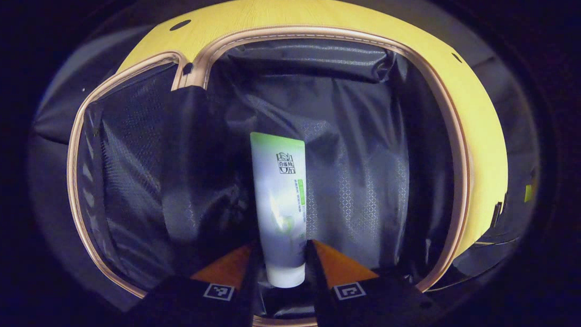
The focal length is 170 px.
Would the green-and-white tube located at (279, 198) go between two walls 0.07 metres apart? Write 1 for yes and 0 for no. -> 1
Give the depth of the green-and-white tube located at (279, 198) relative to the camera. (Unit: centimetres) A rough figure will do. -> 11
